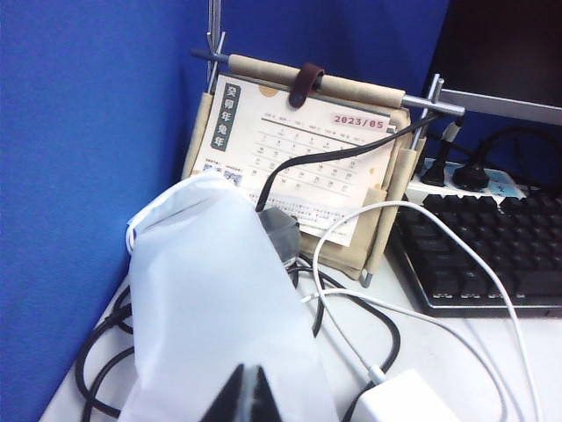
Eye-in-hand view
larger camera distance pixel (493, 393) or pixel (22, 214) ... Pixel (493, 393).
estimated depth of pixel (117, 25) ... 250 millimetres.
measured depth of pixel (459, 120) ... 382 millimetres.
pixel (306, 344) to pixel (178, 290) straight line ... 83 millimetres.
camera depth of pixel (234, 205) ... 314 millimetres.
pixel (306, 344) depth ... 214 millimetres.
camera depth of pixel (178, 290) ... 240 millimetres.
